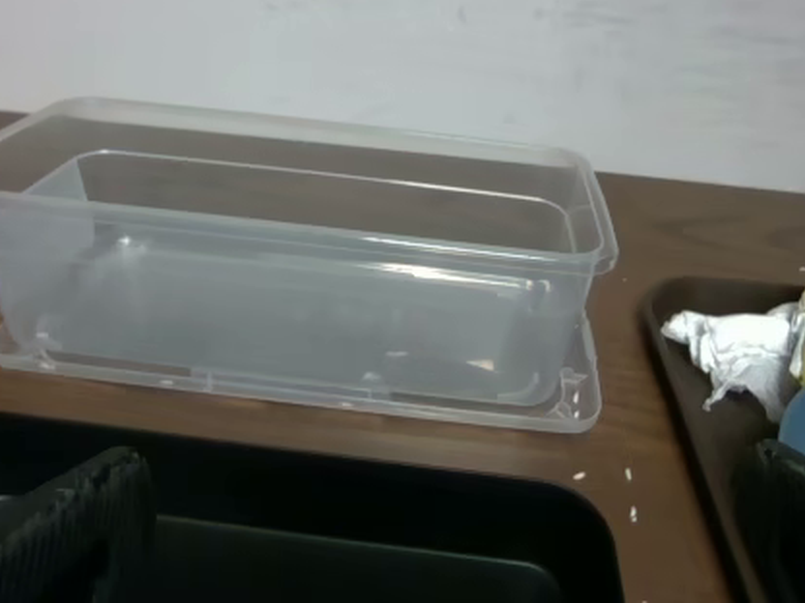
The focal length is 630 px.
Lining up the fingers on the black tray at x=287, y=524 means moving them 0.06 m to the left and 0.14 m down.
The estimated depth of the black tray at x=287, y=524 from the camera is 0.26 m.
